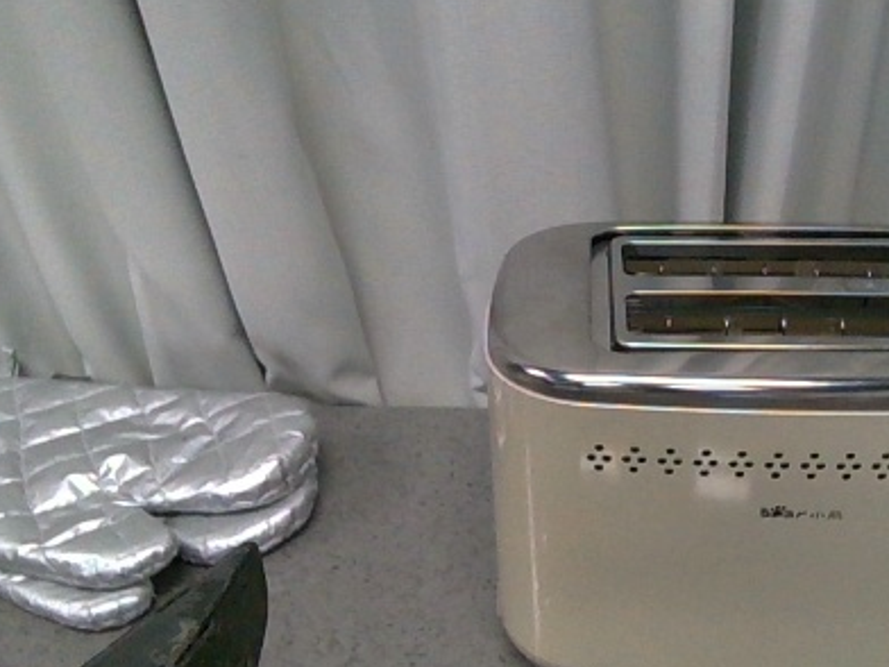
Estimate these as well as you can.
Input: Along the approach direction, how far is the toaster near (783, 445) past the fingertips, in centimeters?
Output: Still 20 centimeters.
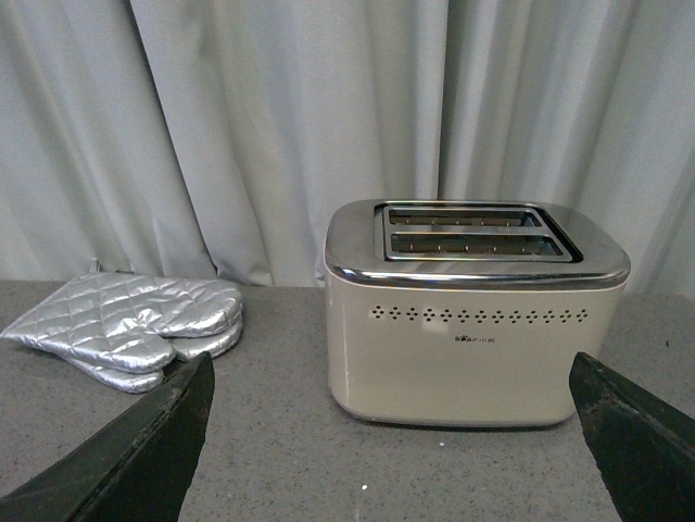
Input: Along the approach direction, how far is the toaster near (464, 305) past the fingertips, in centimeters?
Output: Still 20 centimeters.
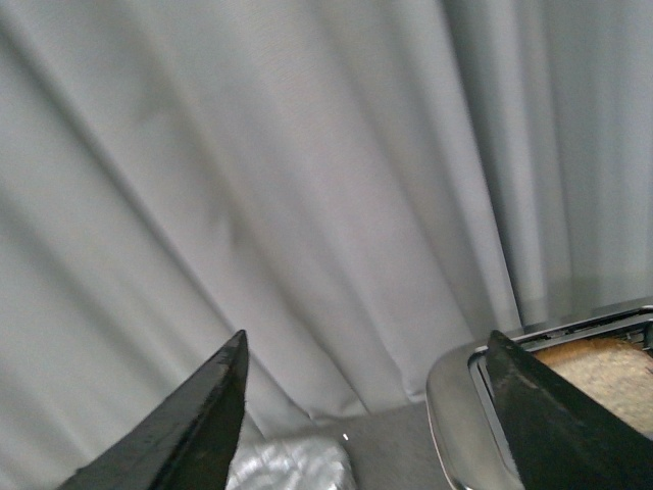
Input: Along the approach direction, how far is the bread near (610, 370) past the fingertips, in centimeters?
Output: Still 12 centimeters.
